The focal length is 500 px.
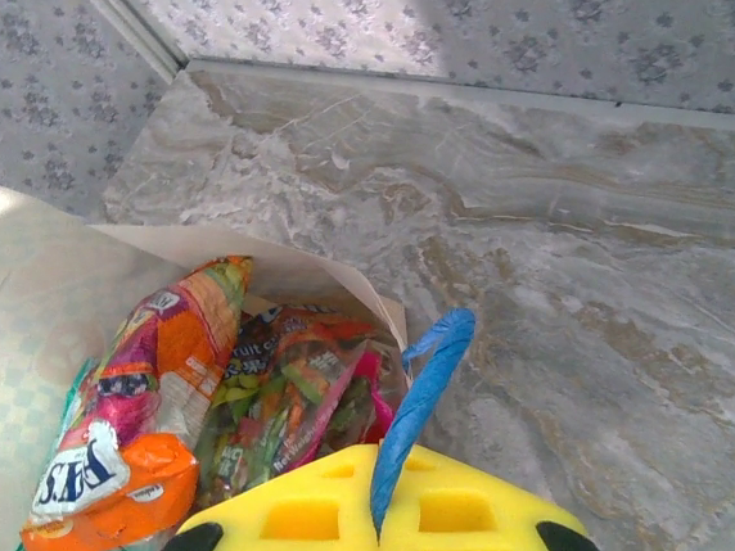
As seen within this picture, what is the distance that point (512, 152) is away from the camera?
0.492 m

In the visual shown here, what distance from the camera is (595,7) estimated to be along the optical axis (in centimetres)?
41.2

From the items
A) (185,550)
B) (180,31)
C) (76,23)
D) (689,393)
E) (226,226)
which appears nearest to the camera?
(185,550)

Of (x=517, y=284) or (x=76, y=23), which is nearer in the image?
(x=517, y=284)

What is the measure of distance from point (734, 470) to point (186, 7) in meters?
0.756

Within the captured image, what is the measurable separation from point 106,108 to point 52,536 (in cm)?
66.6

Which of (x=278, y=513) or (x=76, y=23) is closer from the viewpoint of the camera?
(x=278, y=513)

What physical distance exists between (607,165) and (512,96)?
13.1cm

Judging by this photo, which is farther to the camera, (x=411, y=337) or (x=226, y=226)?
(x=226, y=226)

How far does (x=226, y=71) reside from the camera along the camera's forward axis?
0.699 m

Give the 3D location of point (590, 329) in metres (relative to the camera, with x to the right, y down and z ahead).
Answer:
(0.180, 0.044, 0.402)

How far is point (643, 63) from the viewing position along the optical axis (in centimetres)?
44.1

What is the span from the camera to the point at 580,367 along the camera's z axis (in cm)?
39.3

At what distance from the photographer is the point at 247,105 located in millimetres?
655

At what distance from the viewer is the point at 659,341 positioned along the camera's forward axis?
0.381m

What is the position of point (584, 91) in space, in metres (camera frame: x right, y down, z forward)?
(0.217, -0.184, 0.499)

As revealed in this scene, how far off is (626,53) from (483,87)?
149 mm

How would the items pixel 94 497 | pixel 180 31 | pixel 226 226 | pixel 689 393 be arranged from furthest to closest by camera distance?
pixel 180 31, pixel 226 226, pixel 689 393, pixel 94 497

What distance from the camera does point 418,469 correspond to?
0.262ft

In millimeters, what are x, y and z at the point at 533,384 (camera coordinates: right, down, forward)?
(134, 88, 400)

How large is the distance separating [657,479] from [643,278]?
154 mm

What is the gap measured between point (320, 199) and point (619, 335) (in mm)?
324

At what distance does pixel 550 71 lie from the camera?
49.6 cm
